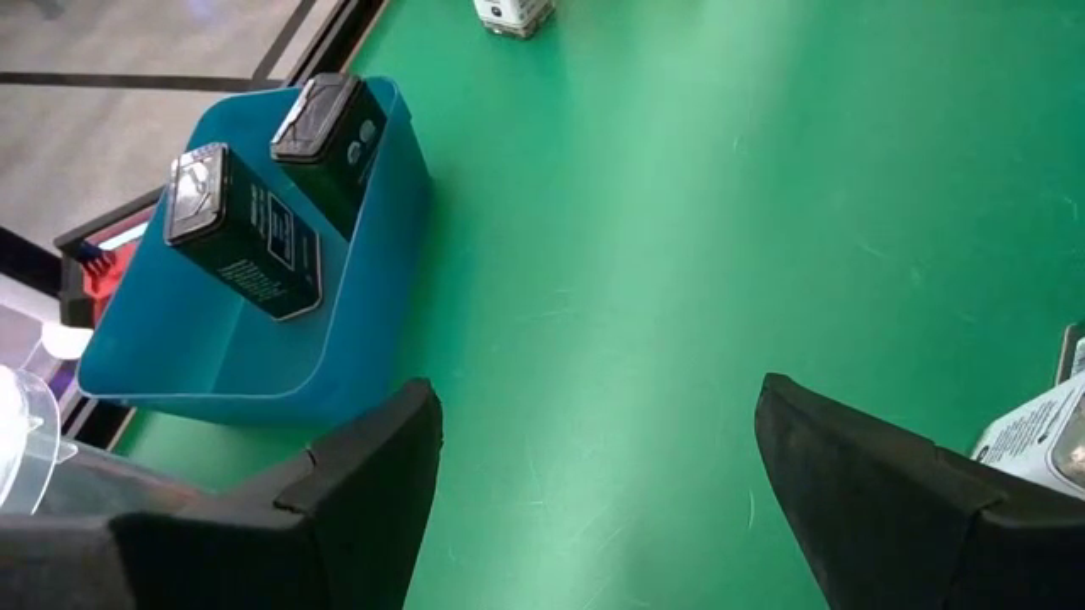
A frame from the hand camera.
Would the dark tin at (234, 229) be too wide to fit between fingers spread 10 cm apart? (Y/N)
N
In which direction, left or right, would the dark lid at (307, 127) need to slide to be horizontally centred in this wrist-camera image?
Right
Measured from the camera's view, what's the offset of the dark lid at (307, 127) from the dark tin at (234, 229) in left/right, up/down and forward/back? Use centimetres. Round it.
Right: 3 cm, up: 5 cm and forward: 1 cm
